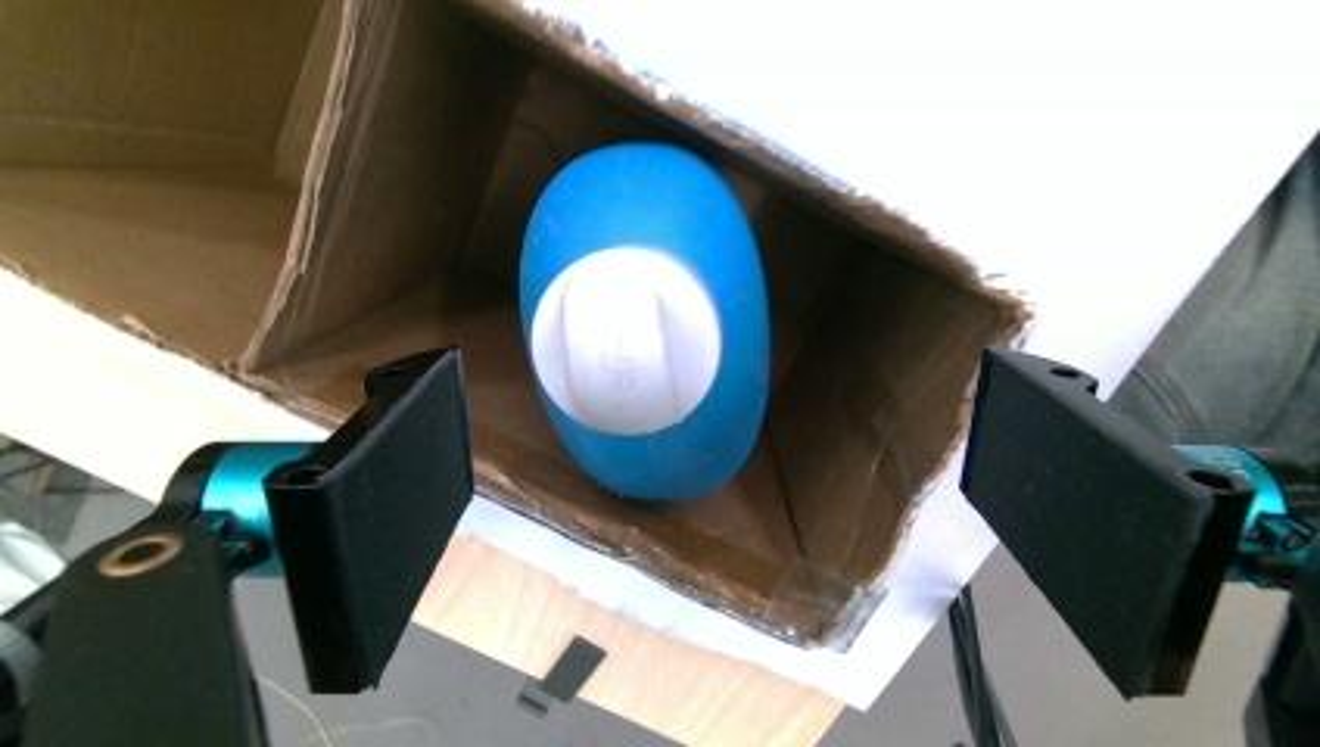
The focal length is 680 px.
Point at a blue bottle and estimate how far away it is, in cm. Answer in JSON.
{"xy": [645, 322], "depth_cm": 10.7}
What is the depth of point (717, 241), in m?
0.13
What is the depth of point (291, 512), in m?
0.07
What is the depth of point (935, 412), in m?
0.16
